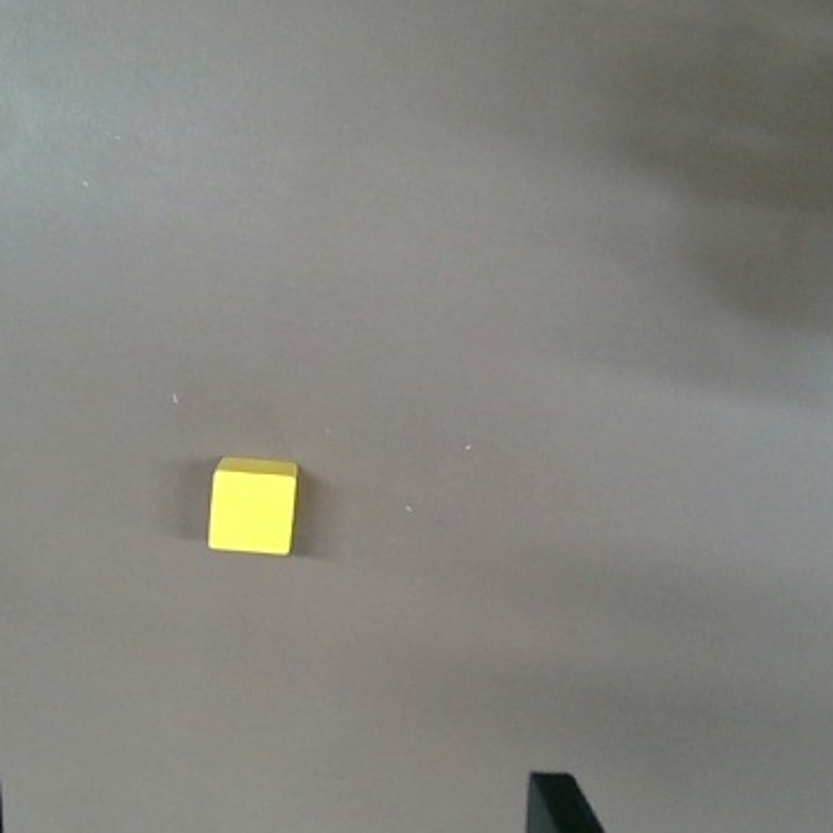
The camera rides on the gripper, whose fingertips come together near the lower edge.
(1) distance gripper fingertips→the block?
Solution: 15.1 inches
